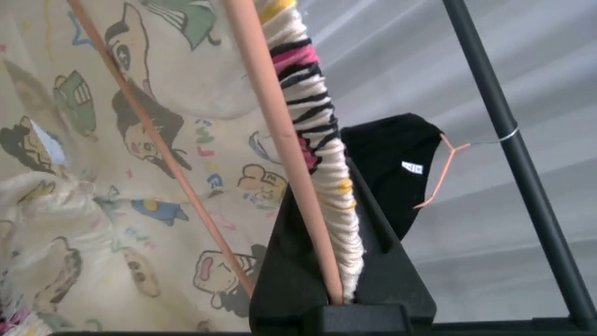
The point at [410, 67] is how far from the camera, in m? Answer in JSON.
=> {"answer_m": 1.091}
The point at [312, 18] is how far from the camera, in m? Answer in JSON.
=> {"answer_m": 1.364}
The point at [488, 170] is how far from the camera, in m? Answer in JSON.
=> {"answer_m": 0.920}
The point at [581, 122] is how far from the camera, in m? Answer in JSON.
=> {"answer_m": 0.774}
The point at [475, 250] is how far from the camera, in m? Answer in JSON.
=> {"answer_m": 0.918}
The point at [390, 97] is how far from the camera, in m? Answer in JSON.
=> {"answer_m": 1.145}
